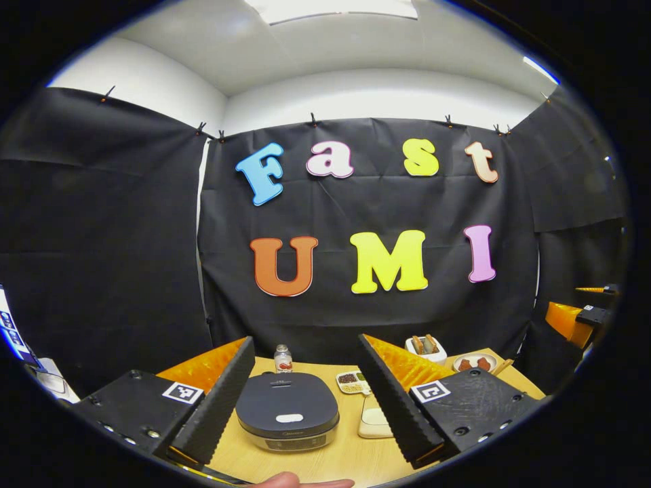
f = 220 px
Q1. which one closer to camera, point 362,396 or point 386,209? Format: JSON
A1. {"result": "point 362,396"}

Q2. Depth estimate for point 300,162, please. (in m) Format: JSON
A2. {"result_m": 1.040}

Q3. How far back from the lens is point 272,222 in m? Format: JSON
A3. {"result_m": 1.023}

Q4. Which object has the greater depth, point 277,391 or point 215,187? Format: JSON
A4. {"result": "point 215,187"}

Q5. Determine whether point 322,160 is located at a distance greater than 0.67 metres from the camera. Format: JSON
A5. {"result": true}

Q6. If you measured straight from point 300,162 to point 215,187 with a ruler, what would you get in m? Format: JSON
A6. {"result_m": 0.495}

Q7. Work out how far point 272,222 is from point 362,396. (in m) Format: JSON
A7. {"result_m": 0.914}

